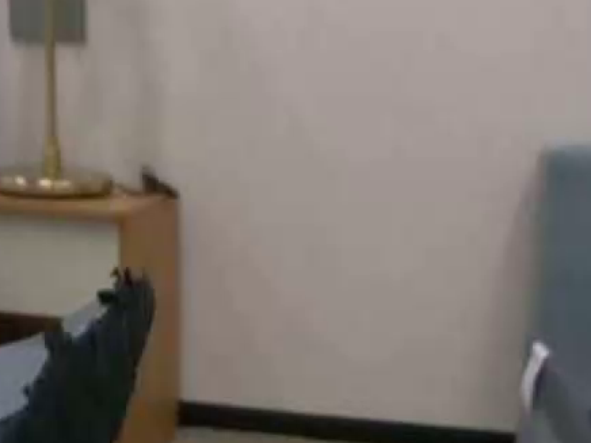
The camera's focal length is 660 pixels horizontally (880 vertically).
What's the distance from my viewpoint to pixel (x=259, y=71)? (in cm) Tell me briefly.
The depth is 155 centimeters.
Find the depth of pixel (x=415, y=325). (in cm) Tell me briefly.
154 centimeters, roughly.
how far away is pixel (x=262, y=0) from the camera in this shot
(in cm) Tell me briefly.
Its depth is about 154 centimeters.
